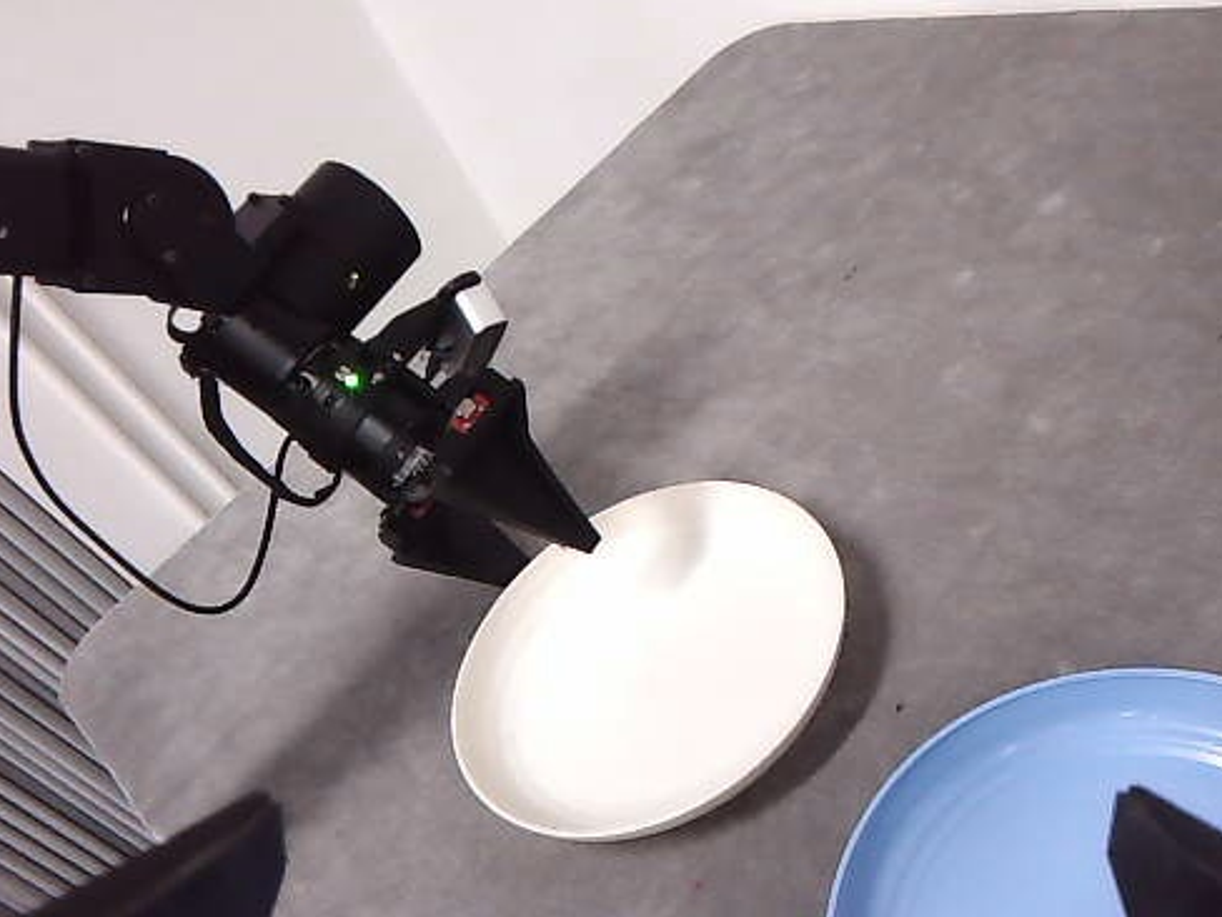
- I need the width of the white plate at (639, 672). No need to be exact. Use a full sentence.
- The width of the white plate at (639, 672) is 19 cm.
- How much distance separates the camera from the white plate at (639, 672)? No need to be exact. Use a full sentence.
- The white plate at (639, 672) has a depth from the camera of 53 cm.
